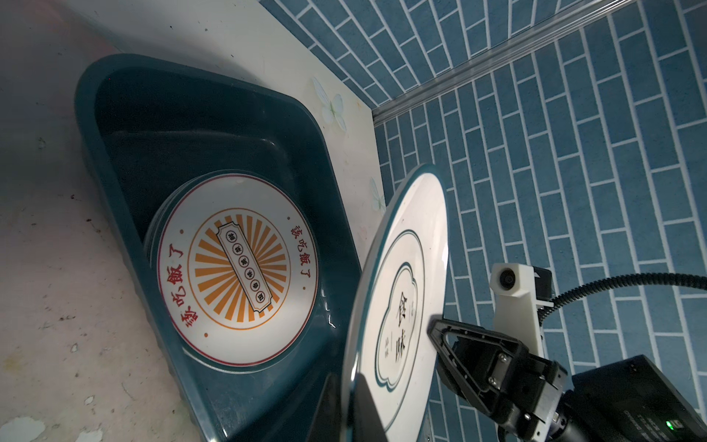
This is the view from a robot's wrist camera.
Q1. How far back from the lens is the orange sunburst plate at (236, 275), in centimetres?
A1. Somewhere near 23.0 cm.

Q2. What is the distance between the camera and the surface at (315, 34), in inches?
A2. The camera is 18.8 in from the surface at (315, 34).

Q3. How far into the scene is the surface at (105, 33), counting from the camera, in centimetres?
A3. Depth: 21.2 cm.

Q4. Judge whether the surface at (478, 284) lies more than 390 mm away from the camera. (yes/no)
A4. yes

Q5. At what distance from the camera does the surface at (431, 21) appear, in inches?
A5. Looks like 19.2 in.

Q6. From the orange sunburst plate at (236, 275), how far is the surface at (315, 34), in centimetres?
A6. The distance is about 47.5 cm.

